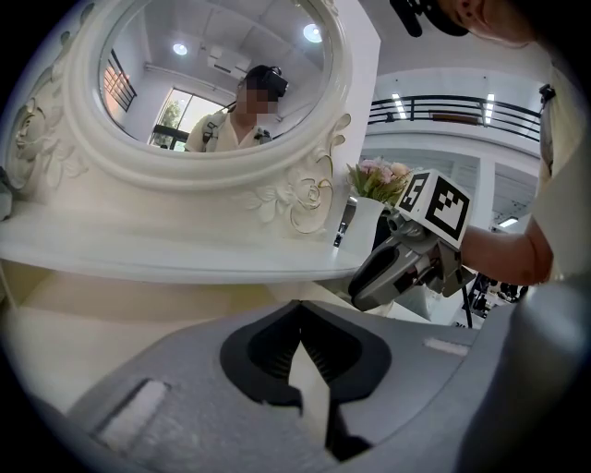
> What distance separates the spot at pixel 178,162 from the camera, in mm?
128 millimetres.
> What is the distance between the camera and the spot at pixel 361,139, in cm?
40.7 centimetres.
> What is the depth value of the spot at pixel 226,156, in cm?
16.3 centimetres.
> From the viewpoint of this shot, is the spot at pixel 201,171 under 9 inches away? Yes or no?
Yes.
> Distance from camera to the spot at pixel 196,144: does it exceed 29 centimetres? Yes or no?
No.
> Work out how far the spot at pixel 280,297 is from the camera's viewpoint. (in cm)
21.7 centimetres.
